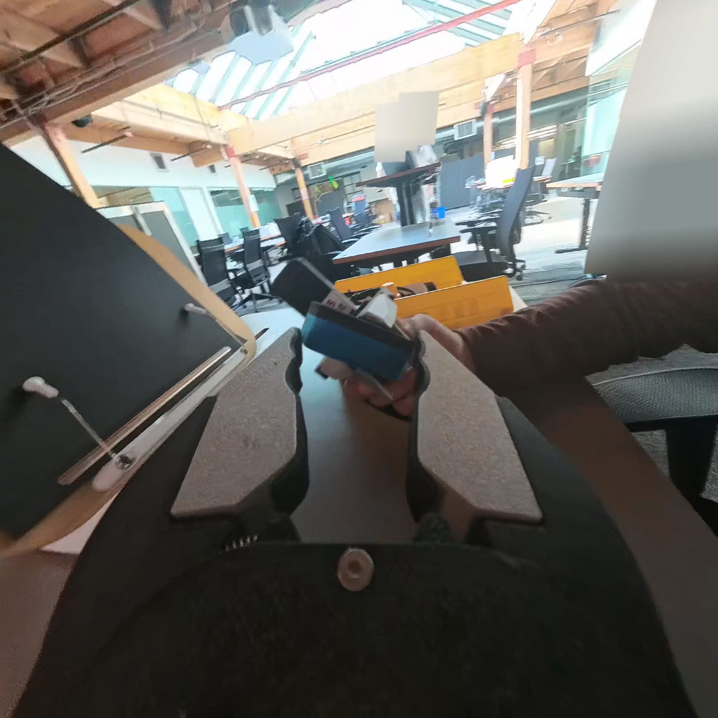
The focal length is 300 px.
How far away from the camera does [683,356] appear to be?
143.7 centimetres

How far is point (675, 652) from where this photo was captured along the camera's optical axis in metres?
0.15

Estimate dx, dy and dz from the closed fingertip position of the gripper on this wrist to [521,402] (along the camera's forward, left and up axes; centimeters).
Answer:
(18.7, -18.3, -6.4)

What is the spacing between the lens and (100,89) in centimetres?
392.2

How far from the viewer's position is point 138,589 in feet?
0.17

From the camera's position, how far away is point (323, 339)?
0.14 m

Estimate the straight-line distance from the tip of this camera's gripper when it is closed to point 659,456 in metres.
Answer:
1.48

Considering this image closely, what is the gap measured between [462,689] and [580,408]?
1.143 ft

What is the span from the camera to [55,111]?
415.2cm

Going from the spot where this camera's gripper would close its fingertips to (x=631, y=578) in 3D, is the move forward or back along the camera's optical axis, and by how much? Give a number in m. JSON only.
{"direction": "back", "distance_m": 0.100}

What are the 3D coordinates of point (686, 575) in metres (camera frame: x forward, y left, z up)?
(0.177, -0.193, -0.127)

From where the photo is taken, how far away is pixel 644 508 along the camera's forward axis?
0.702ft

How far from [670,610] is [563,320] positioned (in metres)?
0.26

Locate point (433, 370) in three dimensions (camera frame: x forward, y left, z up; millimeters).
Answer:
(104, -26, -4)

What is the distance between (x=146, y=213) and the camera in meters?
0.84

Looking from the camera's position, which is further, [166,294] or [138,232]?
[138,232]

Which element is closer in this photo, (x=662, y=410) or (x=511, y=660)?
(x=511, y=660)

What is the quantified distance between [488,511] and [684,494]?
63.6 cm

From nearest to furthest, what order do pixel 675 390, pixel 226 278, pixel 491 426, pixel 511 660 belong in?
pixel 511 660 < pixel 491 426 < pixel 675 390 < pixel 226 278

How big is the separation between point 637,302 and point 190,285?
54.6 centimetres

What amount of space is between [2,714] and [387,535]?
259 mm

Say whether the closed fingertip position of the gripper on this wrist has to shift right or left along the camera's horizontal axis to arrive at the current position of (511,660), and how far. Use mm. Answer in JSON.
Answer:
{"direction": "right", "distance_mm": 21}

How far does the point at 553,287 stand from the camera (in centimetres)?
266.1

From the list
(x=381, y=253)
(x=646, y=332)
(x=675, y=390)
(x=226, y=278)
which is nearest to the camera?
(x=646, y=332)

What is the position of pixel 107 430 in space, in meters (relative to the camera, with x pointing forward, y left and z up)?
(0.249, 0.208, -0.059)

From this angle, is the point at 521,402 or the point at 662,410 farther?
the point at 662,410

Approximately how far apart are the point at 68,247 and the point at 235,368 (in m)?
0.21
